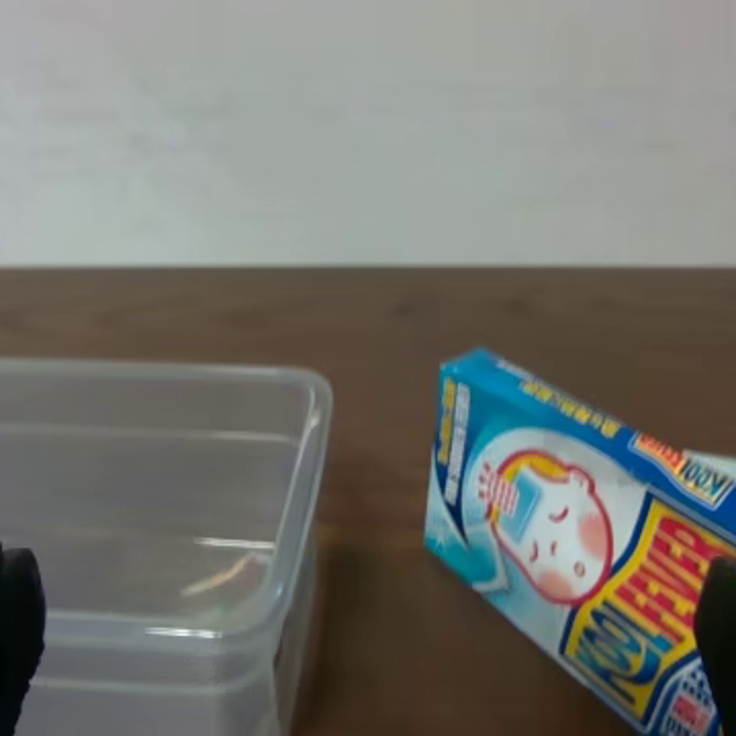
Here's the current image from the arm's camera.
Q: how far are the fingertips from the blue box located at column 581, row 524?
16.4cm.
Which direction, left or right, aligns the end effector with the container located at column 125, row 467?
Left.
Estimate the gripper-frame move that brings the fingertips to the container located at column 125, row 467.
Left 11.9cm; down 10.8cm; forward 20.0cm.
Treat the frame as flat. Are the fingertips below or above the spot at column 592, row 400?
Below.
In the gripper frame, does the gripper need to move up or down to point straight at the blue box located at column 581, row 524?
Down.
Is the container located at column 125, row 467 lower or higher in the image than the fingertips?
Higher.
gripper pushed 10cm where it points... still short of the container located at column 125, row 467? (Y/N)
Y.
